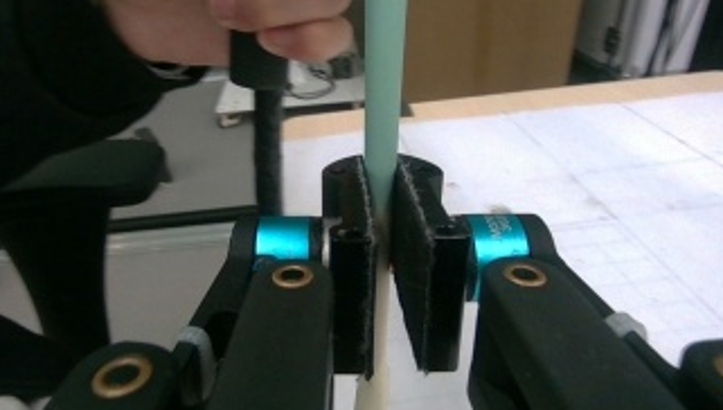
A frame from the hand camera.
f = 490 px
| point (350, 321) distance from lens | 8.5 cm |
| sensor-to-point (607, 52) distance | 222.4 cm |
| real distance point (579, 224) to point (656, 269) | 5.9 cm |
